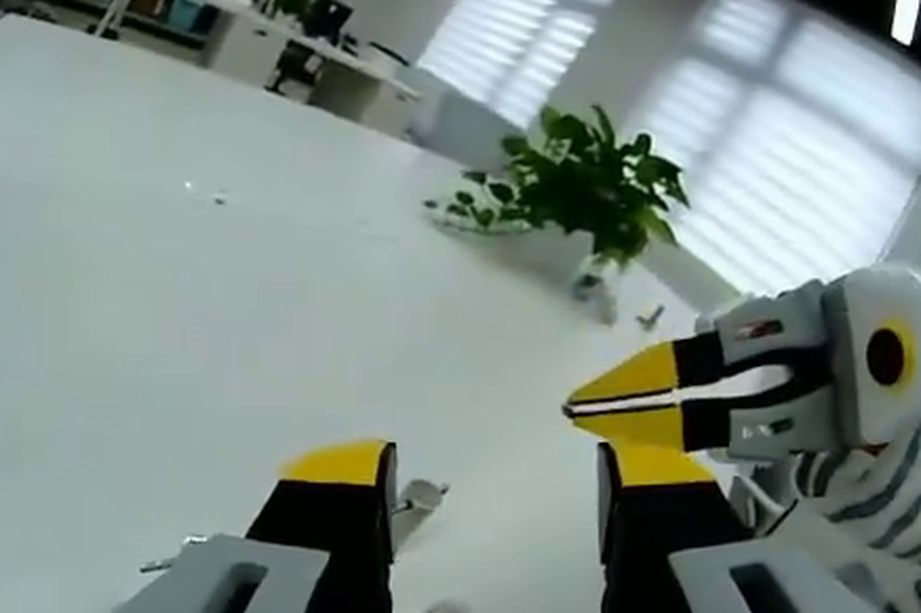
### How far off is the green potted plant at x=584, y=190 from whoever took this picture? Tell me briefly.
In this image, the depth of the green potted plant at x=584, y=190 is roughly 34.3 inches.

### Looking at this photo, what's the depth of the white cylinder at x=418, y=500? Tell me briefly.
The distance between the lens and the white cylinder at x=418, y=500 is 7.7 inches.

